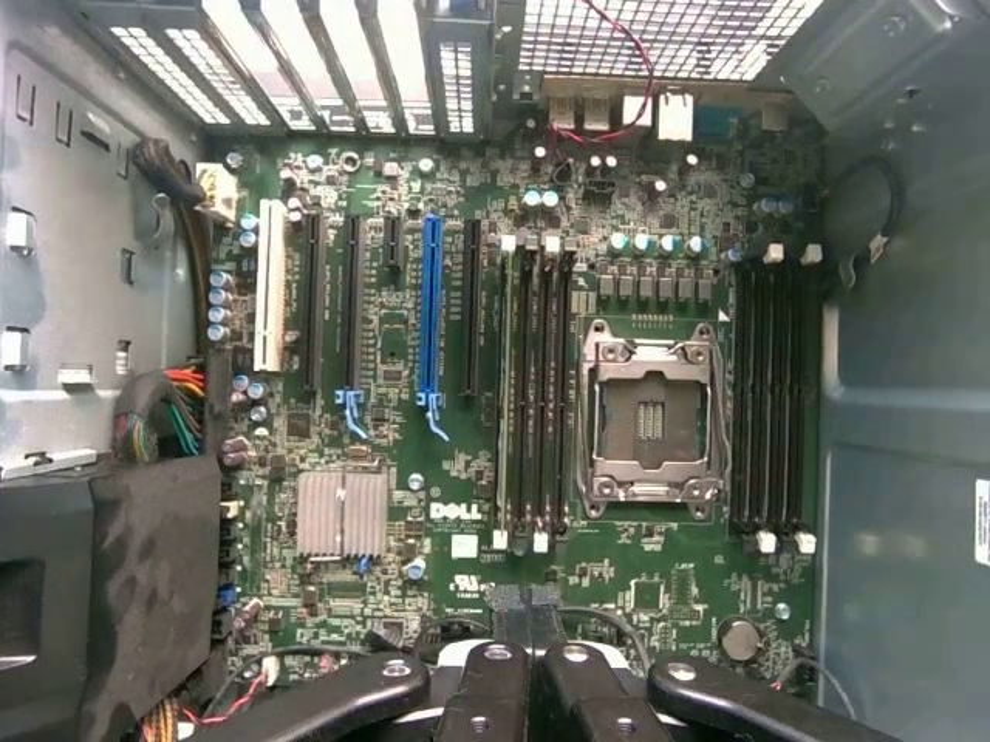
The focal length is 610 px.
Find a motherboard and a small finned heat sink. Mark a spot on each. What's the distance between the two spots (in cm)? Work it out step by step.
Motherboard: at (466, 580), depth ≈ 31.8 cm
Small finned heat sink: at (342, 515), depth ≈ 30.9 cm
Gap in the image plane ≈ 7.2 cm
Depth gap = 31.8 - 30.9 = 0.9 cm
Straight-line distance = √(gap in the image plane² + depth gap²) = √(7.2² + 0.9²) = 7.3 cm
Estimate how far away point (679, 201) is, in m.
0.32
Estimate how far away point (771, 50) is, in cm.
26.1
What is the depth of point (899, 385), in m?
0.27
